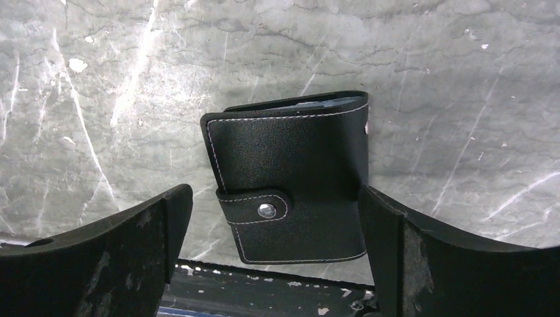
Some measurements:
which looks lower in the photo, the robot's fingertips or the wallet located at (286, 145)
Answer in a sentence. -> The robot's fingertips are lower in the photo.
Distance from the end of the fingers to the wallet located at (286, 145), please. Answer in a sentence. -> The Euclidean distance from the gripper fingertips to the wallet is 2.9 centimetres.
